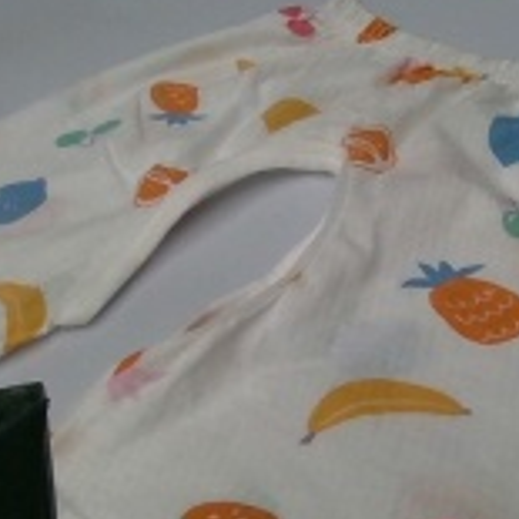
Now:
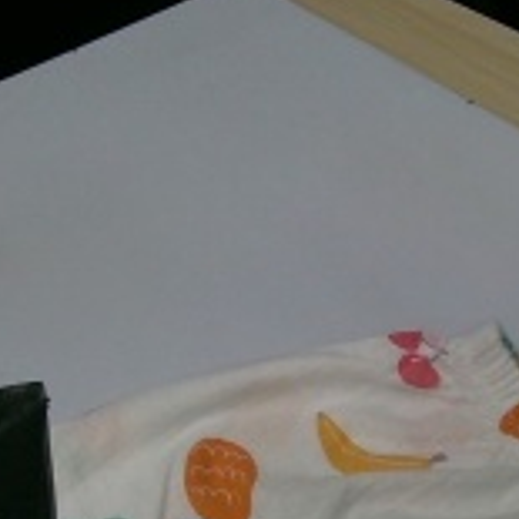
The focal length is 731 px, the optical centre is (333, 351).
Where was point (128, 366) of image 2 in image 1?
[100, 65]
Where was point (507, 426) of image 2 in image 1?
[361, 39]
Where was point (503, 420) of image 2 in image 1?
[359, 37]
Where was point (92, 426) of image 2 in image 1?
[80, 86]
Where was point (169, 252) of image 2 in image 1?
[117, 15]
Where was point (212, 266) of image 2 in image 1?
[151, 16]
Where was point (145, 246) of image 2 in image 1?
[99, 15]
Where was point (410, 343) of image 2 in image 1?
[293, 13]
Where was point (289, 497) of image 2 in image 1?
[222, 90]
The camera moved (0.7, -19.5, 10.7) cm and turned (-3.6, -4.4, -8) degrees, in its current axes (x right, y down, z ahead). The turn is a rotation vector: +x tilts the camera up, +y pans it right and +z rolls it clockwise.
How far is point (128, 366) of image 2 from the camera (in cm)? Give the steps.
Same point in image 1: (100, 65)
Lens distortion: small
Corrected for the turn = (100, 65) rotated by (3.6, 4.4, 8) degrees = (200, -9)
Parallax in y = -9 - 366 = -375 px
Pixels from centre = -9 - 351 = -360 px
Depth = (focal length × move down - pixels from centre × move ahead) / parallax = (731 × (-19.5) - (-360) × 10.7) / (-375) = (-14254.5 - (-3852)) / (-375) = -10402.5 / (-375) = 27.7 cm
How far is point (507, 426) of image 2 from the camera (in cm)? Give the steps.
Same point in image 1: (361, 39)
Lens distortion: small
Corrected for the turn = (361, 39) rotated by (3.6, 4.4, 8) degrees = (467, -8)
Parallax in y = -8 - 426 = -434 px
Pixels from centre = -8 - 351 = -359 px
Depth = (focal length × move down - pixels from centre × move ahead) / parallax = (731 × (-19.5) - (-359) × 10.7) / (-434) = (-14254.5 - (-3841.3)) / (-434) = -10413.2 / (-434) = 24.0 cm
